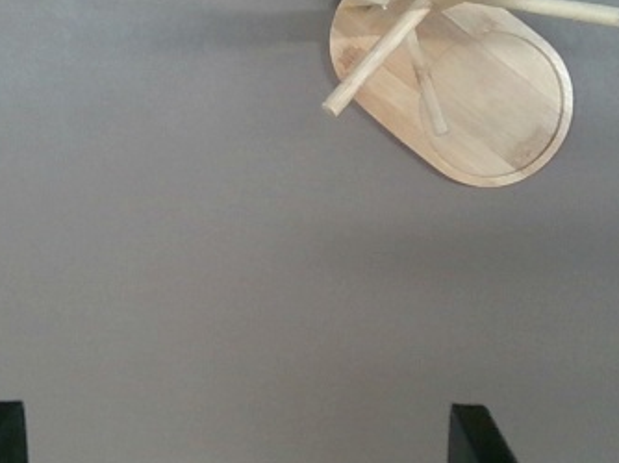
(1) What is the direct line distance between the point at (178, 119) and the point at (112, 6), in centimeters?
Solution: about 10.7 centimeters
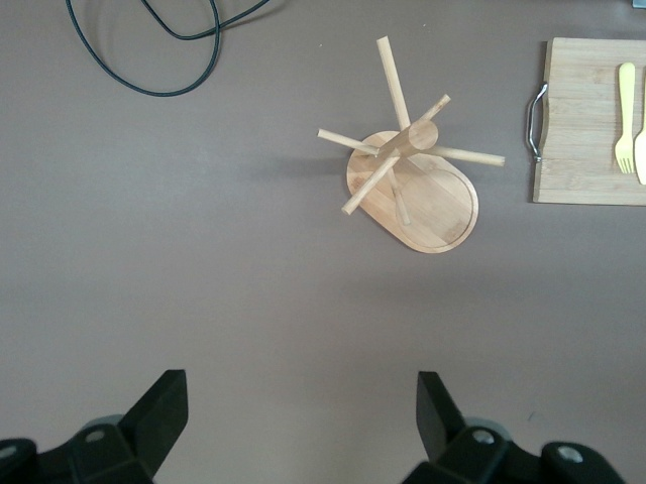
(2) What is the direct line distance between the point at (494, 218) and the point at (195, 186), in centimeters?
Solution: about 46.6 centimeters
